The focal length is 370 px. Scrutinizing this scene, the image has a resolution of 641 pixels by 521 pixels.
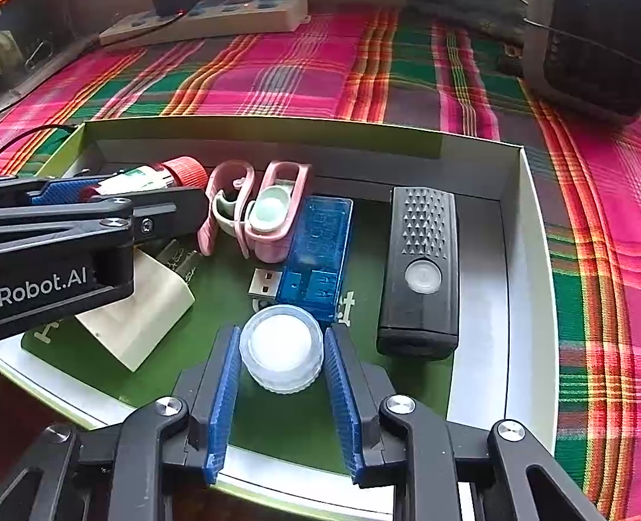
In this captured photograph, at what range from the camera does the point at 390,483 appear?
2.82 inches

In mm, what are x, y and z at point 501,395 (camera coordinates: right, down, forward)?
(68, 50, 119)

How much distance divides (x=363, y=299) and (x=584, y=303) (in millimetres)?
106

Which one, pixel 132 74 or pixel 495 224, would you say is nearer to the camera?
pixel 495 224

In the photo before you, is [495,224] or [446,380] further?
[495,224]

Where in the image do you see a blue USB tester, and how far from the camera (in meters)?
(312, 260), 0.139 meters

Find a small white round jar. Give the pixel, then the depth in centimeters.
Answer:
(282, 350), 11.3 centimeters

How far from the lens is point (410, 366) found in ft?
0.42

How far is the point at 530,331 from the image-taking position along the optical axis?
0.374 ft

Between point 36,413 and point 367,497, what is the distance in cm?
13.9

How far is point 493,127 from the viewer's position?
0.21 meters

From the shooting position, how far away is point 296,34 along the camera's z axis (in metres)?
0.32

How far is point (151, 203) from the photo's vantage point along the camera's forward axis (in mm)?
120

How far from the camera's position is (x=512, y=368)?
0.404 ft

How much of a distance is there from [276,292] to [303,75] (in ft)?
0.61

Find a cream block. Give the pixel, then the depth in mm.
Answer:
[143,314], 123 mm

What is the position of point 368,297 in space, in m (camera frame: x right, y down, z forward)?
(0.019, 0.015, 0.146)

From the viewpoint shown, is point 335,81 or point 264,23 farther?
point 264,23

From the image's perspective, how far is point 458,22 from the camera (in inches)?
12.75

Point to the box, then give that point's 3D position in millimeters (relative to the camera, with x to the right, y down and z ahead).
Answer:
(528, 260), at (80, 1, 126)

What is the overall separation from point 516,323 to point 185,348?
12.9cm
